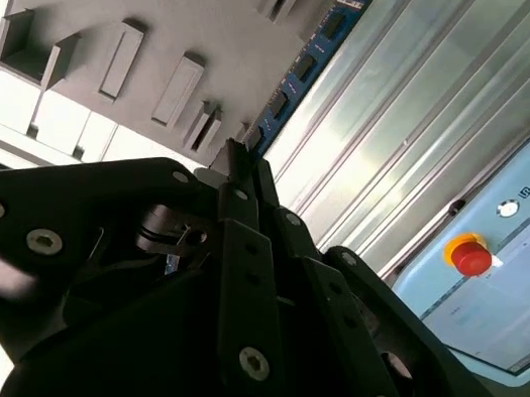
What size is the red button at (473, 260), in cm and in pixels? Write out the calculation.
Real size ≈ 2.9 cm
Opposite edges: (458, 245), (484, 271)
Size in the image = √((484 − 458)² + (271 − 245)²) = 37 px
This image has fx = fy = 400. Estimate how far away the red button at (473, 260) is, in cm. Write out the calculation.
Distance = focal length × real size / size in the image = 400 × 2.9 / 37 = 31.4 cm
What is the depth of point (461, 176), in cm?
35.0
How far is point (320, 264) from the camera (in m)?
0.11
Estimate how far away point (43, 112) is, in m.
0.32
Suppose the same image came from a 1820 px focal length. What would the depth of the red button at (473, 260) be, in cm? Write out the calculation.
Distance = focal length × real size / size in the image = 1820 × 2.9 / 37 = 142.6 cm
